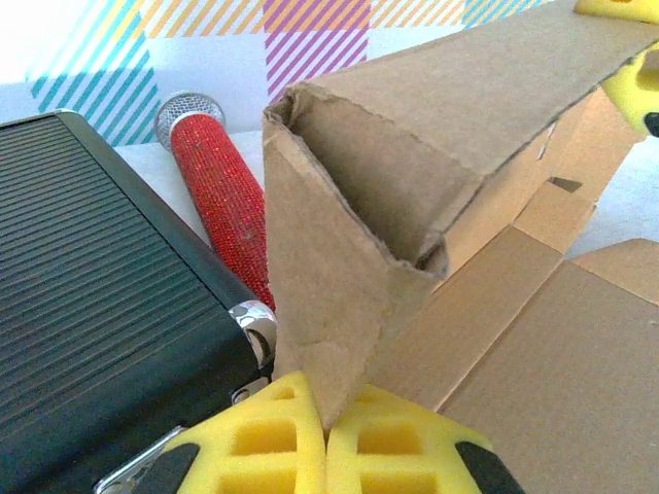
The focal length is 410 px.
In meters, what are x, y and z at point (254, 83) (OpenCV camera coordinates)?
(-0.057, -0.137, 0.336)

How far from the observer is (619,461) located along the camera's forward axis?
161 millimetres

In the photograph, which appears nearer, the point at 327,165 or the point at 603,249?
the point at 327,165

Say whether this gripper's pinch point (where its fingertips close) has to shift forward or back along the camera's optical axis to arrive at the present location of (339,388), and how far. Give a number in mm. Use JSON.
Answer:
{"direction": "back", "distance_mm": 24}

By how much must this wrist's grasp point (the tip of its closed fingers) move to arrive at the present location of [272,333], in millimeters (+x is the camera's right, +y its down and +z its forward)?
(-17, -9, 33)

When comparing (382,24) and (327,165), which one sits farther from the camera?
(382,24)

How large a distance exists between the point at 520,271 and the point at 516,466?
4.17 inches

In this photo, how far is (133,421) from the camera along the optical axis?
104 millimetres

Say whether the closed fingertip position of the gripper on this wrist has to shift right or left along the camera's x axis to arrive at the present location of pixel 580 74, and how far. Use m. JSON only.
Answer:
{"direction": "right", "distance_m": 0.047}

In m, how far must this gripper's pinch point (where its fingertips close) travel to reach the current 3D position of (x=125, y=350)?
0.060

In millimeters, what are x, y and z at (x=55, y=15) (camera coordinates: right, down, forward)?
(-181, -157, 270)

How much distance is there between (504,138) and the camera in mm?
53

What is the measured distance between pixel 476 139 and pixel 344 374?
0.041 meters

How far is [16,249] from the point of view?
0.140m

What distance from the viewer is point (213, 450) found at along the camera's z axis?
6.2 centimetres

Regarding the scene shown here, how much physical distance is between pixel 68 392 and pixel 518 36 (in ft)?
0.454

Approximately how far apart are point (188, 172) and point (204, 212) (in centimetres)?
4.0

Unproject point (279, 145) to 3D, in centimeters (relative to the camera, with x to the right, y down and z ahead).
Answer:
(-0.7, -1.6, 6.3)

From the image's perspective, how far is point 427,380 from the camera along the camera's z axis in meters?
0.176

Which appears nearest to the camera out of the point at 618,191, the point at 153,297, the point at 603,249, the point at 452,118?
the point at 452,118

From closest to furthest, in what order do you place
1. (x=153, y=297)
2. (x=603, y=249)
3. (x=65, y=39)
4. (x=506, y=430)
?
(x=153, y=297)
(x=506, y=430)
(x=603, y=249)
(x=65, y=39)

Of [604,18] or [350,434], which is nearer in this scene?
[350,434]

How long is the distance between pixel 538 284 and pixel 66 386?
218 millimetres

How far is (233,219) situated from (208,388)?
10.8 cm

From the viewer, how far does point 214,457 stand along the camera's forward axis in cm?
6.0

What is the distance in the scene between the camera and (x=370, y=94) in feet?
0.197

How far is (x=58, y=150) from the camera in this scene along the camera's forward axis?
0.624ft
